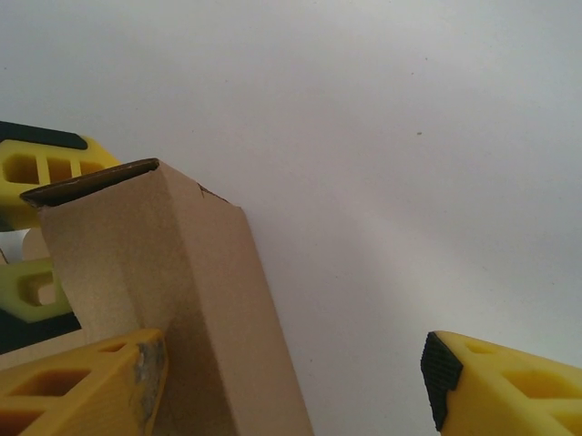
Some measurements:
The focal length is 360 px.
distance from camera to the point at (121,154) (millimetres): 215
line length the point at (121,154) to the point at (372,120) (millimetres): 149
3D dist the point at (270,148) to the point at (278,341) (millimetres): 103
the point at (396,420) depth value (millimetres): 177
